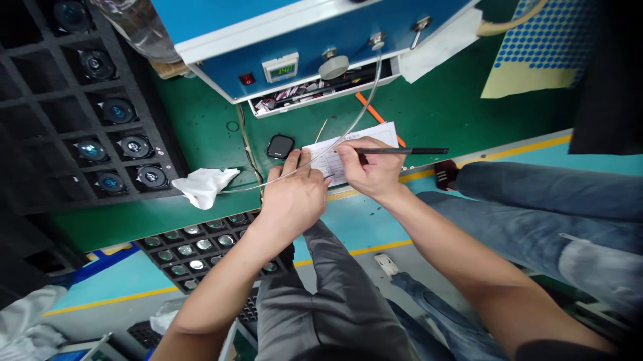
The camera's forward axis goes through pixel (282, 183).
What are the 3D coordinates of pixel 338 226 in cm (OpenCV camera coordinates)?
(39.8, 40.3, 114.6)

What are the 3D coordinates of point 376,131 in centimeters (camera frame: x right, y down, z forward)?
(14.3, -10.5, 24.6)

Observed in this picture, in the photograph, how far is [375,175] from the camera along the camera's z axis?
206mm

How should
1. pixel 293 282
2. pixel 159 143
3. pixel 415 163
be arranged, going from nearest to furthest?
1. pixel 159 143
2. pixel 415 163
3. pixel 293 282

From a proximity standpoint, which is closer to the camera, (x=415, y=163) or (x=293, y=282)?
(x=415, y=163)

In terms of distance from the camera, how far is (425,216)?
0.748 feet

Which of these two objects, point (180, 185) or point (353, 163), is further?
point (180, 185)

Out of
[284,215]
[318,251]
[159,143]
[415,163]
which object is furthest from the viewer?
[318,251]

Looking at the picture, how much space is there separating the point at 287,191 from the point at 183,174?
0.184 meters

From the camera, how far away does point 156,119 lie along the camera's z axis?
233 mm

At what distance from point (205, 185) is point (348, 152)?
0.224 meters

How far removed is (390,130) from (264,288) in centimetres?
70.9

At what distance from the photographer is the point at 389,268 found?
1.176 metres

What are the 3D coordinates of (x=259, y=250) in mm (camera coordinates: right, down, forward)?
(-27, 106, 191)

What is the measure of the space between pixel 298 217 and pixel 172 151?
233 millimetres

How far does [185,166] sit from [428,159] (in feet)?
1.337

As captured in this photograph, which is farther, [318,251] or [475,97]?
[318,251]

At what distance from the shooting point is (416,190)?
3.288ft

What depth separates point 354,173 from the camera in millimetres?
218

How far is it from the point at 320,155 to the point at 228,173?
15.5 cm

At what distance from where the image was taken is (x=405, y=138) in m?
0.256

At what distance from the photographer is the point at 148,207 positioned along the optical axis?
32.9 cm

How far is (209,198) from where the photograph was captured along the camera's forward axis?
0.847 feet
